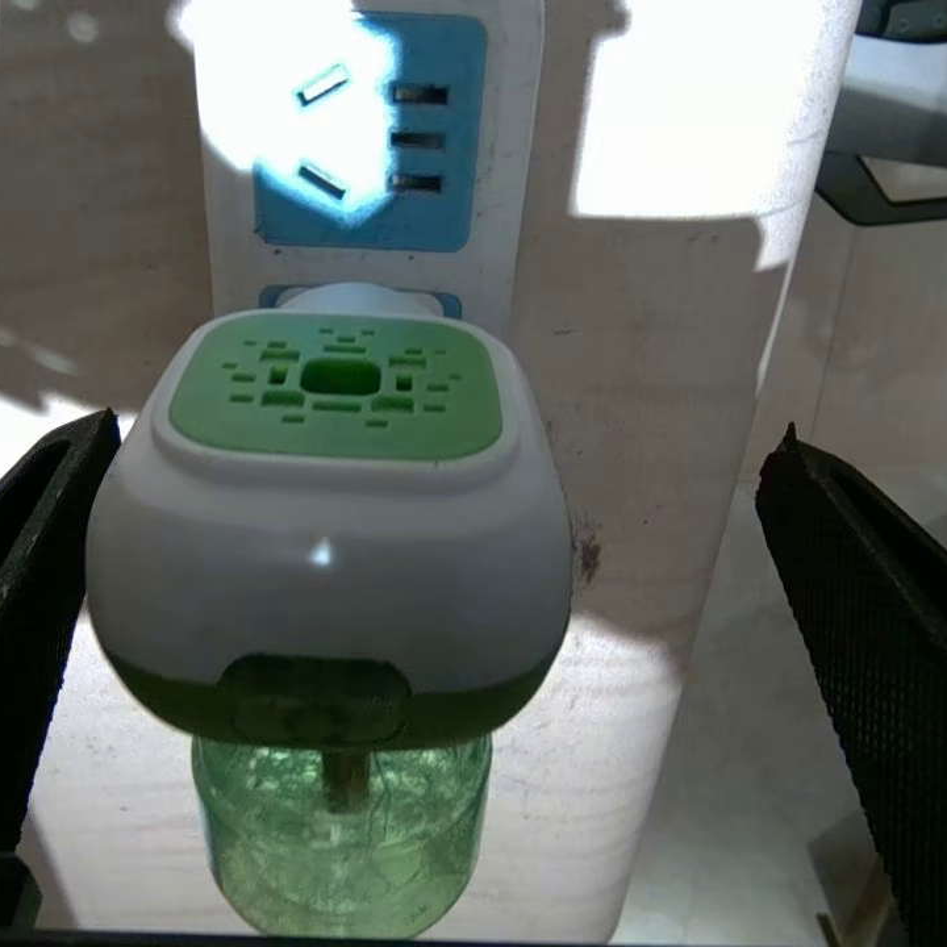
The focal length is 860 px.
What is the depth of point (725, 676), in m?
1.263
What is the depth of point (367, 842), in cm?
11.3
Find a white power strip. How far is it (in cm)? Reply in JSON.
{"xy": [275, 48], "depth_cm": 12.3}
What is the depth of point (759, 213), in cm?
16.4
